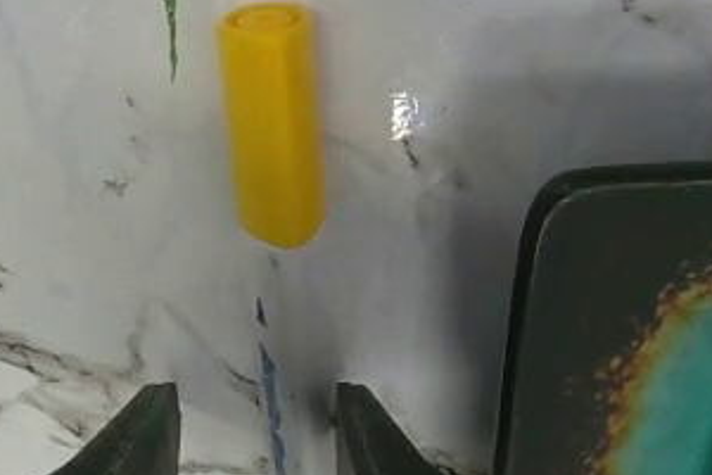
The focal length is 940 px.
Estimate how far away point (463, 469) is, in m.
0.172
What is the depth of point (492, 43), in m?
0.124
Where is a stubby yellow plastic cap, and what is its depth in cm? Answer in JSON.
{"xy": [264, 39], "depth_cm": 11.5}
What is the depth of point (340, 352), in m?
0.154
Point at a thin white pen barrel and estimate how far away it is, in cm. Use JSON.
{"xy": [290, 319], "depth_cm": 14.9}
